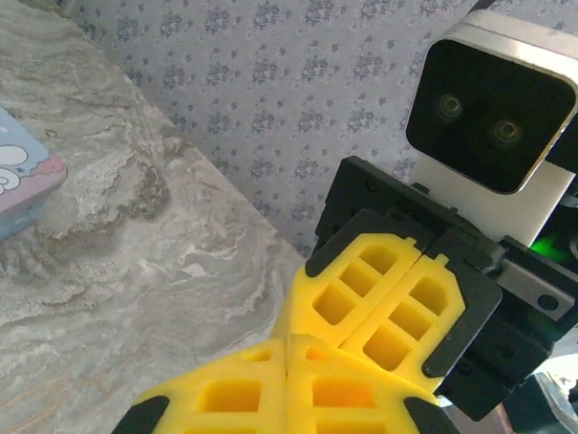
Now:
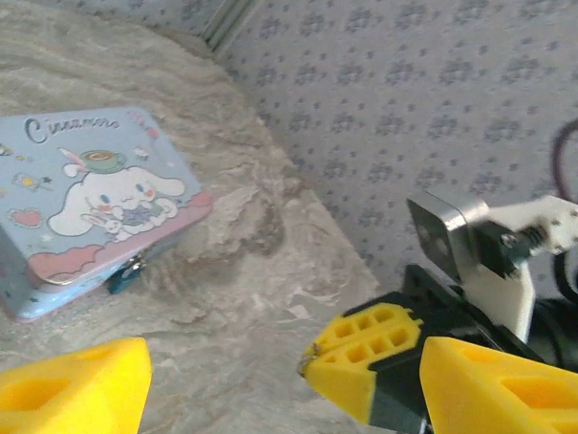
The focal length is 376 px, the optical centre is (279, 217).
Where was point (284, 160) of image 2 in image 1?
[161, 119]
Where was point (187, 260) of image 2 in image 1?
[54, 237]
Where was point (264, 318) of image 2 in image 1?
[155, 283]
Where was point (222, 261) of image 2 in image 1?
[97, 232]
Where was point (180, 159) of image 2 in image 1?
[16, 123]
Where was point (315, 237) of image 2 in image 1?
[204, 194]
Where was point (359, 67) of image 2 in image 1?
[225, 12]
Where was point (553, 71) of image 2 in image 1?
[403, 4]
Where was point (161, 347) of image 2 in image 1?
[32, 334]
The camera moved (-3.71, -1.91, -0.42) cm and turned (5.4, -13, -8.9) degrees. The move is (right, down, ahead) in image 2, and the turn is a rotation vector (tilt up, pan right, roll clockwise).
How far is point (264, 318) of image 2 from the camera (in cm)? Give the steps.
In image 1: (155, 283)
Lens distortion: small
Without the rotation = (155, 283) rotated by (-5.4, 13, 8.9) degrees = (232, 303)
Disparity in x = 232 − 264 = -32 px
Pixels from centre = 232 − 279 = -47 px
Depth = (focal length × move right − pixels from centre × move ahead) / disparity = (376 × (-3.71) − (-47) × (-0.42)) / (-32) = (-1394.96 − 19.74) / (-32) = -1414.7 / (-32) = 44.2 cm
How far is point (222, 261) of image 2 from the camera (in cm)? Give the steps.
In image 1: (97, 232)
Lens distortion: small
Without the rotation = (97, 232) rotated by (-5.4, 13, 8.9) degrees = (190, 245)
Disparity in x = 190 − 222 = -32 px
Pixels from centre = 190 − 279 = -89 px
Depth = (focal length × move right − pixels from centre × move ahead) / disparity = (376 × (-3.71) − (-89) × (-0.42)) / (-32) = (-1394.96 − 37.38) / (-32) = -1432.34 / (-32) = 44.8 cm
